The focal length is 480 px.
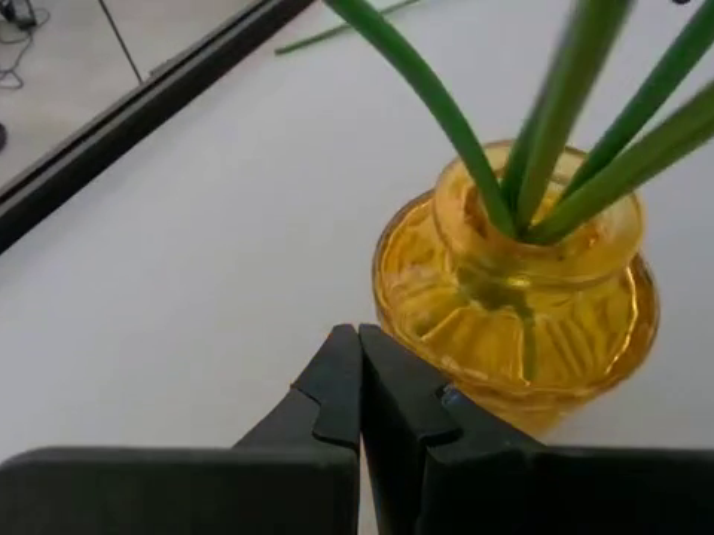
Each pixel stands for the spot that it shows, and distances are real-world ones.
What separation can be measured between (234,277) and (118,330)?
5.6 cm

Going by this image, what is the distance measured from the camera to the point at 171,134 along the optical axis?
28.4 centimetres

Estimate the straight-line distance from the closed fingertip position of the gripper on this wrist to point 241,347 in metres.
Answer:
0.100

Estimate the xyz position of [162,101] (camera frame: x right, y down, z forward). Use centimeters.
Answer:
(-12.5, -10.7, 30.0)

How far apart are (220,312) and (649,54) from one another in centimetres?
30.7

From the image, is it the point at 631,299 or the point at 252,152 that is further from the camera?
the point at 252,152

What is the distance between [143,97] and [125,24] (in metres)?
2.407

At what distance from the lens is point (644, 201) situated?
0.243 m

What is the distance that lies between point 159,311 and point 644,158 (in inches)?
7.39

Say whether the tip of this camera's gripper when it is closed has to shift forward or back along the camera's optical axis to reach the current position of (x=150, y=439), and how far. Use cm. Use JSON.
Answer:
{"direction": "forward", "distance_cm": 6.3}

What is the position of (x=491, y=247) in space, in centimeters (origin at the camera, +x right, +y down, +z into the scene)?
(2.9, -0.4, 10.7)

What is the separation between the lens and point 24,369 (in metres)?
0.190

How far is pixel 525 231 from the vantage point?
0.344 feet

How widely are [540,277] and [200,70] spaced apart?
0.964 ft

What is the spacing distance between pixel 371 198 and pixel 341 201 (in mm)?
15

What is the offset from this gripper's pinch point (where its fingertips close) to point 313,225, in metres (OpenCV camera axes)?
(-0.022, -0.041, 0.128)

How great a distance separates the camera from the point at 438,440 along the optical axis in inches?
2.43

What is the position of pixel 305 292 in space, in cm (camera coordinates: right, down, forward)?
(-2.3, 1.1, 21.4)

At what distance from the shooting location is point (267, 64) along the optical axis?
329 mm

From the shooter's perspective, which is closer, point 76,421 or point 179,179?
point 76,421

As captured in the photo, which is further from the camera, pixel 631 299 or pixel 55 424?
pixel 55 424

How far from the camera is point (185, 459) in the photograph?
3.4 cm

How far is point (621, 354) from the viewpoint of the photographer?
12.0 centimetres

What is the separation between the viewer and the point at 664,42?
325 mm

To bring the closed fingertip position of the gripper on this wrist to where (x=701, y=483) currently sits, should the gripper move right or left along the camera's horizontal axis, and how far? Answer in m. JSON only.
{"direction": "right", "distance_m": 0.025}

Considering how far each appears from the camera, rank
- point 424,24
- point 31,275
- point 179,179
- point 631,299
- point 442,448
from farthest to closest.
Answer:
1. point 424,24
2. point 179,179
3. point 31,275
4. point 631,299
5. point 442,448

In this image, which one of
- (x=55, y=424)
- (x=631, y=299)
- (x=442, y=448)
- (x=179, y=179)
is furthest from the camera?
(x=179, y=179)
